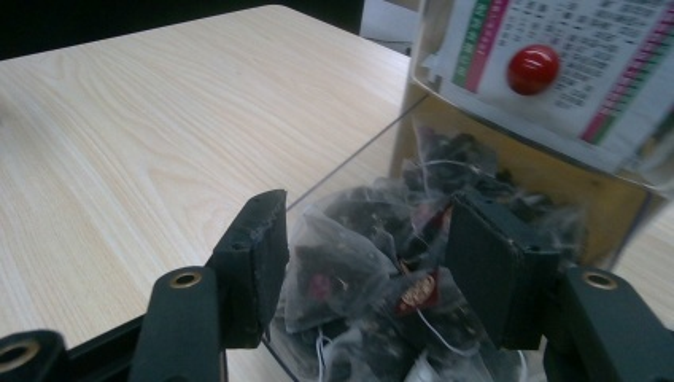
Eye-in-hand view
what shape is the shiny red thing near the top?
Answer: round, like a ball or dome
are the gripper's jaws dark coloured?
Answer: yes, they're black
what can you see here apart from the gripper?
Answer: a clear box of dark-filled mesh bags with strings, a printed sheet with a red thing on it, a light wood-grain table
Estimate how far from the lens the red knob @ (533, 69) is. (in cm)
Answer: 11.9
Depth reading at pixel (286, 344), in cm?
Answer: 14.3
